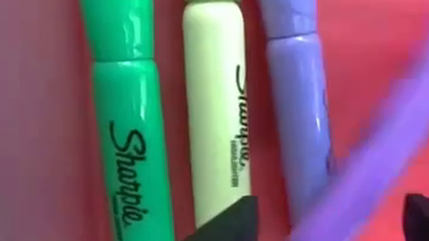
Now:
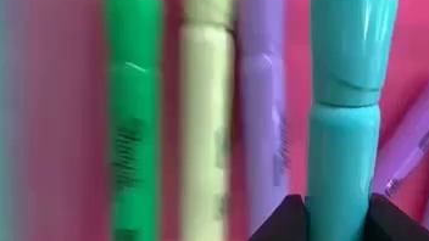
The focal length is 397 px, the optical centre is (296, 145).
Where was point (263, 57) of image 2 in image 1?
[288, 37]
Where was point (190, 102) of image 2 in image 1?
[201, 104]
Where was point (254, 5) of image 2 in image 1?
out of view
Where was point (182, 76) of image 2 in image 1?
[187, 72]
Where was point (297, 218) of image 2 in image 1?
on the gripper
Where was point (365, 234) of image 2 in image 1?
on the gripper
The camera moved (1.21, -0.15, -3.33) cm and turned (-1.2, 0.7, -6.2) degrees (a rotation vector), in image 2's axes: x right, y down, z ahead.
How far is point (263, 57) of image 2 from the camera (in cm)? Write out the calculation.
Match in image 1: (288, 37)
Lens distortion: small
Without the rotation = (288, 37) rotated by (1.2, -0.7, 6.2) degrees = (295, 28)
Parallax in x = 295 - 263 = 32 px
Pixels from centre = 295 - 296 = -1 px
Depth = (focal length × move right - pixels from centre × move ahead) / parallax = (397 × 1.21 - (-1) × (-3.33)) / 32 = (480.37 - 3.33) / 32 = 477.04 / 32 = 14.9 cm
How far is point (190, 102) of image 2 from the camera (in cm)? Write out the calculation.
Match in image 1: (201, 104)
Lens distortion: small
Without the rotation = (201, 104) rotated by (1.2, -0.7, 6.2) degrees = (201, 85)
Parallax in y = 85 - 102 = -17 px
Pixels from centre = 85 - 145 = -60 px
Depth = (focal length × move down - pixels from centre × move ahead) / parallax = (397 × (-0.15) - (-60) × (-3.33)) / (-17) = (-59.55 - 199.8) / (-17) = -259.35 / (-17) = 15.3 cm
